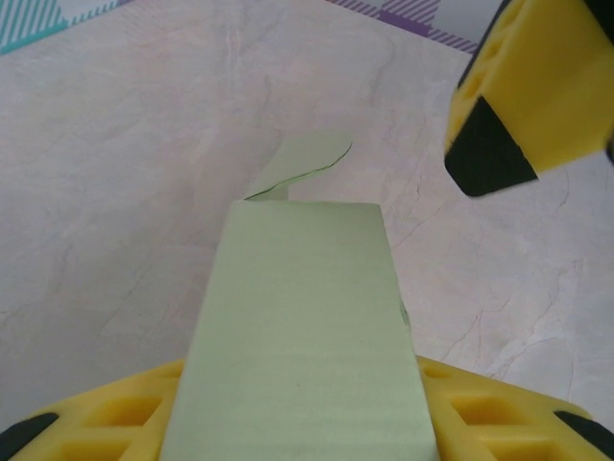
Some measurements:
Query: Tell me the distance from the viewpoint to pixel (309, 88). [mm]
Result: about 434 mm
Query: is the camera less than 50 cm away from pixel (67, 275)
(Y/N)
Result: Y
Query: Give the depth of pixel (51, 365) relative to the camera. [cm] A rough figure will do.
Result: about 23 cm
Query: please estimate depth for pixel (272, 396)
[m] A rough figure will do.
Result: about 0.06 m
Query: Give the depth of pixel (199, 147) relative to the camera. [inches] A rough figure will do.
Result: about 14 in
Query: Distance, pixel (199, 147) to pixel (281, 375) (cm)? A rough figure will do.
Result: about 33 cm
